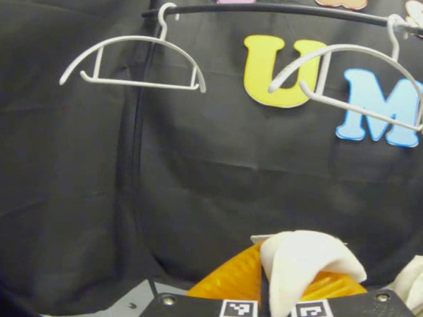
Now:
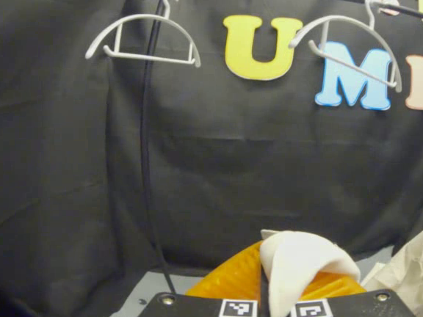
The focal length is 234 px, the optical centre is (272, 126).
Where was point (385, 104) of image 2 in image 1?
[412, 140]
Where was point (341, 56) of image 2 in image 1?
[368, 85]
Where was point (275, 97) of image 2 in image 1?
[293, 127]
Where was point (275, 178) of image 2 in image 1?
[285, 211]
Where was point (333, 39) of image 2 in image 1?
[361, 67]
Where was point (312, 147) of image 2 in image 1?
[328, 182]
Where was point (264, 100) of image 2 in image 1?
[281, 128]
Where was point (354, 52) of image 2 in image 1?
[382, 82]
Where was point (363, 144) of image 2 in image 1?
[385, 182]
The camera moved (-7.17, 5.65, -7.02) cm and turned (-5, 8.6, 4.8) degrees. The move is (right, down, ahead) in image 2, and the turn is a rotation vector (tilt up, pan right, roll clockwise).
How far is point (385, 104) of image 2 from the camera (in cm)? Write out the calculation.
In image 1: (412, 140)
Lens distortion: too large to triangulate
Estimated depth: about 101.5 cm
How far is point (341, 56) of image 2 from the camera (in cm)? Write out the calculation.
In image 1: (368, 85)
Lens distortion: too large to triangulate
Estimated depth: about 98.9 cm
